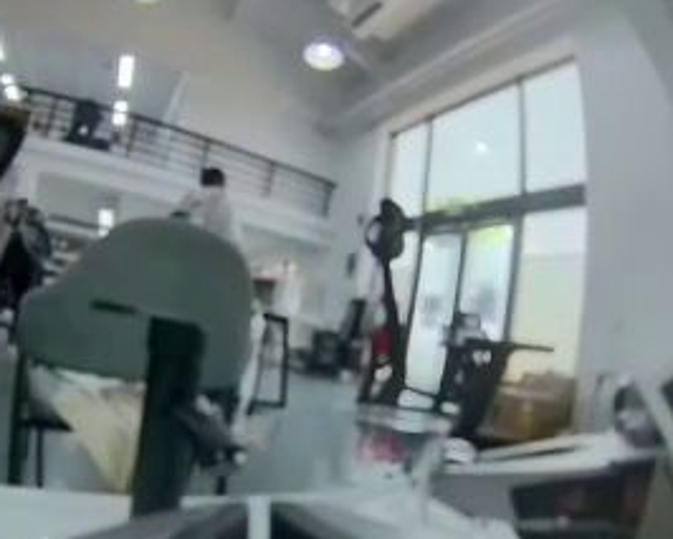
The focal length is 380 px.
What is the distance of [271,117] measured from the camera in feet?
20.884

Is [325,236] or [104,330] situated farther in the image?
[325,236]

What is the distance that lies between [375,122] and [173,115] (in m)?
3.395

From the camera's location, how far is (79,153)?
14.635 ft

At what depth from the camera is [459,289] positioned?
16.588 ft

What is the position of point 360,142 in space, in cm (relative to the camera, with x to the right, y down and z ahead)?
(46.8, -228.1, 689.2)

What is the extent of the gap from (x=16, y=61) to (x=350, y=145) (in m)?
5.667

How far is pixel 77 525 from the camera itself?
0.204 metres

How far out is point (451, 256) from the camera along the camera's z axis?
17.233 ft

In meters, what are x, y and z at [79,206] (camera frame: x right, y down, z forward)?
(-3.512, -0.974, 4.534)

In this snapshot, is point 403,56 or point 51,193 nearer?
point 51,193

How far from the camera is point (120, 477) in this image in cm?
53.9

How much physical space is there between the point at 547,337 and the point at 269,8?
19.263 ft

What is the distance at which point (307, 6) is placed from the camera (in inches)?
207.60

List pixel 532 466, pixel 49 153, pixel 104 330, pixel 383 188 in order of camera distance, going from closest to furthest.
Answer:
pixel 532 466
pixel 104 330
pixel 49 153
pixel 383 188

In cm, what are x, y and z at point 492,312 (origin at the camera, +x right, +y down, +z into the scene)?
(189.9, 49.4, 461.4)

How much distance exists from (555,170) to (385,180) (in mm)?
2765

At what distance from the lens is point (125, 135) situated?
498.0cm

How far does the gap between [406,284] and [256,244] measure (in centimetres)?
249.8

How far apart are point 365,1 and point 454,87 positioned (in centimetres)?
165.1

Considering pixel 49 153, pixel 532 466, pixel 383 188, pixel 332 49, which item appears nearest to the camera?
pixel 532 466

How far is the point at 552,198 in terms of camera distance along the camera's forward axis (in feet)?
14.058

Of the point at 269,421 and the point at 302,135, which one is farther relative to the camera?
the point at 302,135
